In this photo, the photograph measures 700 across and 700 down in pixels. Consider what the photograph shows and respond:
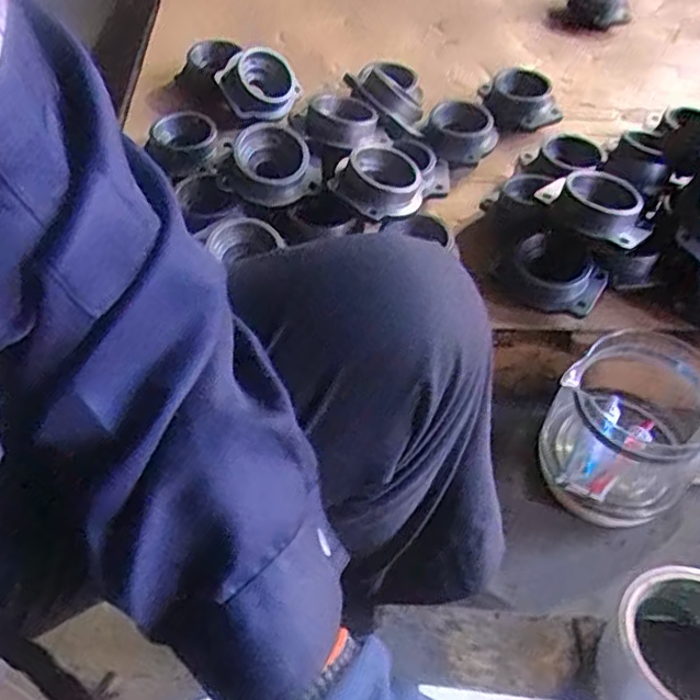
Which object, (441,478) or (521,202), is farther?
(521,202)

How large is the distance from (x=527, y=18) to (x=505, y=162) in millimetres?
267

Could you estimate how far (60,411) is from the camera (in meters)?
0.270

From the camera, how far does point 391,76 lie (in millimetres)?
961

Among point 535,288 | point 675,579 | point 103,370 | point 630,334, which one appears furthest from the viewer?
point 535,288

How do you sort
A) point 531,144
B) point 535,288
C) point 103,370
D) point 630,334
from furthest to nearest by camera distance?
point 531,144, point 535,288, point 630,334, point 103,370

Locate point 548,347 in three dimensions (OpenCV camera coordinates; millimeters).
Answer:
(224, -3, 785)

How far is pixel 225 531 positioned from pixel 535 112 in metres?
0.832

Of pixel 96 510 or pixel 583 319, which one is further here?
pixel 583 319

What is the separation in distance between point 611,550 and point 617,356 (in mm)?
212

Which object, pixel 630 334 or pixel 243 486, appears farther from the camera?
pixel 630 334

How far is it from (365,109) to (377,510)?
2.055 feet

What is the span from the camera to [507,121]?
3.368 ft

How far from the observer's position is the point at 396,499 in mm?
399

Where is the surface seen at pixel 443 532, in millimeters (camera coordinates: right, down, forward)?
(69, 134, 509)

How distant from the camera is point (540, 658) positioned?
41.0 centimetres

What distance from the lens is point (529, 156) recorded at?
3.118 ft

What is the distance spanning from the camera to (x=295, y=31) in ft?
3.962

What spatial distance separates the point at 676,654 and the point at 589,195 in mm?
448

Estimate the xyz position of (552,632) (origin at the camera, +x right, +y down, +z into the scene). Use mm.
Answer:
(123, 171, 421)

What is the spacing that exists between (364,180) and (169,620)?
1.985 feet

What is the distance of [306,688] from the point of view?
0.272 m

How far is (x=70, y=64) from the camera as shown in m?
0.256
